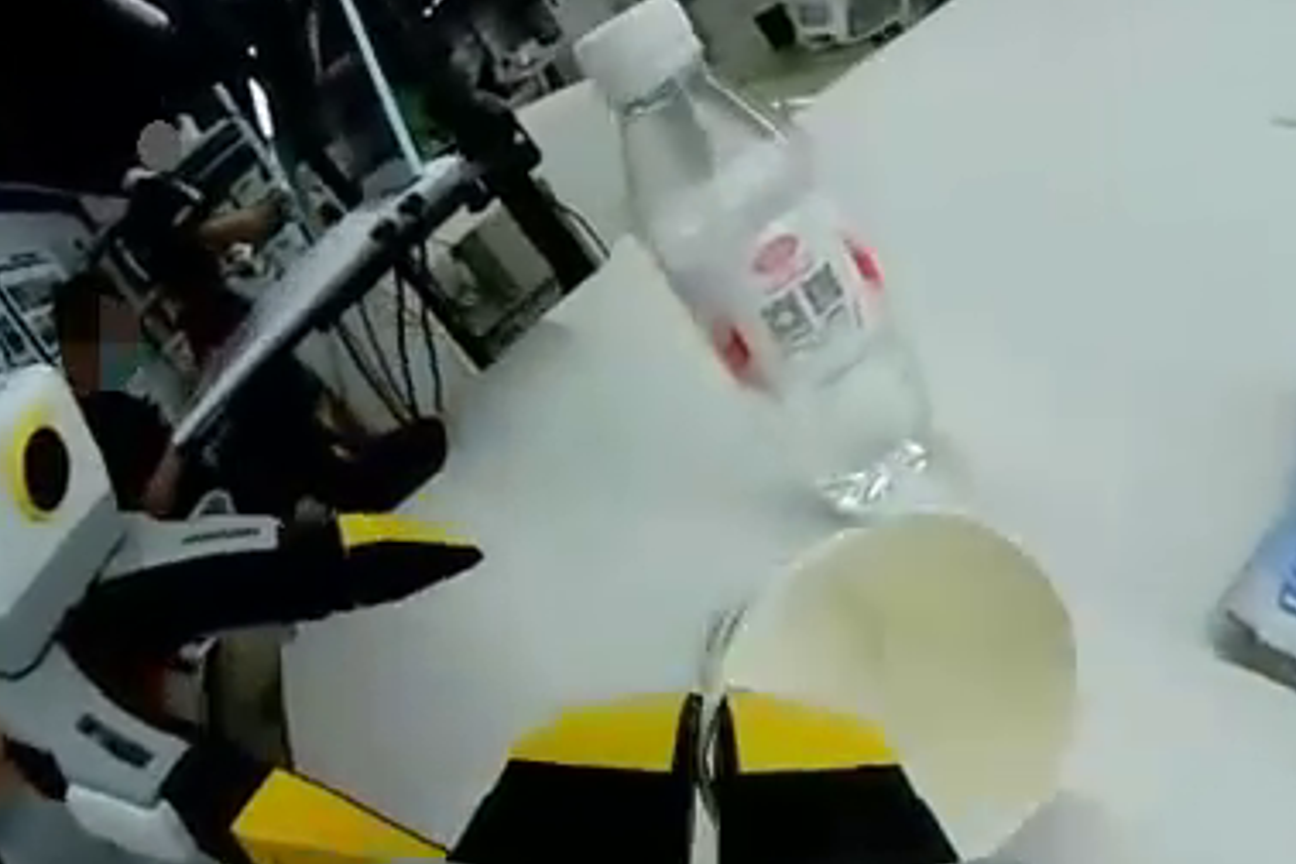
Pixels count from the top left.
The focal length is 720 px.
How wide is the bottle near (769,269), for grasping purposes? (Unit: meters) About 0.050 meters across.
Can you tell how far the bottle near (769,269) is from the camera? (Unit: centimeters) I'd estimate 19.0 centimeters.
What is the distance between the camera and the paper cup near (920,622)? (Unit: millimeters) I'd say 112 millimeters.
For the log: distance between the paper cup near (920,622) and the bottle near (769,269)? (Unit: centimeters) That's roughly 10.6 centimeters.
